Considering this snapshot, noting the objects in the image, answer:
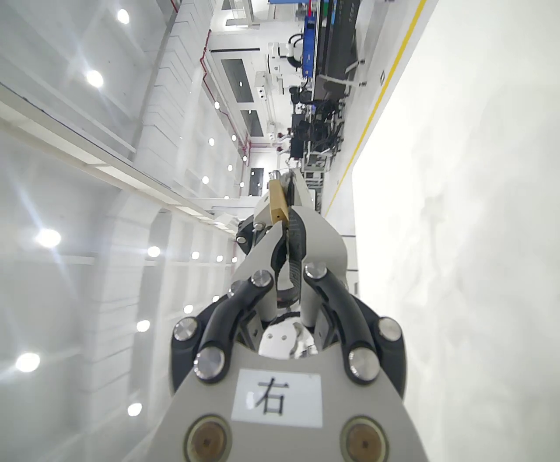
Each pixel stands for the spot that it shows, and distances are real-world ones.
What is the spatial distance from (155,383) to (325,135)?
236.53 inches

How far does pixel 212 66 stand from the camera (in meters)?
5.468

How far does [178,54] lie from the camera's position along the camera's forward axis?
387.4 cm

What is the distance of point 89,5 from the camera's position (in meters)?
2.388

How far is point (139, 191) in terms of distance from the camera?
3.268 metres

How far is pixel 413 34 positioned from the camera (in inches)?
62.41

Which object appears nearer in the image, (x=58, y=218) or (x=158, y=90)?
(x=58, y=218)

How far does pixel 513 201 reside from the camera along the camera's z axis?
15.9cm

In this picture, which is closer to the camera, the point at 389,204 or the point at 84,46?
the point at 389,204

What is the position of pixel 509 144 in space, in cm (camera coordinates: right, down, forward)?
(18.8, -6.0, 16.1)

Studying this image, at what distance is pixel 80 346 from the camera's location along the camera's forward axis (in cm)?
246.2

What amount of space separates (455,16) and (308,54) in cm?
309.2

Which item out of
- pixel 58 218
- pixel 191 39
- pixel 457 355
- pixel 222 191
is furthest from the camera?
pixel 222 191

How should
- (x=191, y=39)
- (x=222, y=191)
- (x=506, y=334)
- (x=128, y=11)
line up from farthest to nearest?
(x=222, y=191), (x=191, y=39), (x=128, y=11), (x=506, y=334)

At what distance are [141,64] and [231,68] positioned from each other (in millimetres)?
3070

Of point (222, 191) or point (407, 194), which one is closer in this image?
point (407, 194)

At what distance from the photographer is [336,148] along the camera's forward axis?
4957 millimetres

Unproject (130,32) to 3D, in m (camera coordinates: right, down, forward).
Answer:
(-2.462, -2.975, 3.089)

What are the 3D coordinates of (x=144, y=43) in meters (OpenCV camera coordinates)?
(-2.455, -3.094, 3.470)

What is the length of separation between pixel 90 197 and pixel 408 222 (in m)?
3.707

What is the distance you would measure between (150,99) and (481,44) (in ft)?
15.298

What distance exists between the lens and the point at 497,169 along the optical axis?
174 mm

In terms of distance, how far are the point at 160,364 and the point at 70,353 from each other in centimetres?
170.8
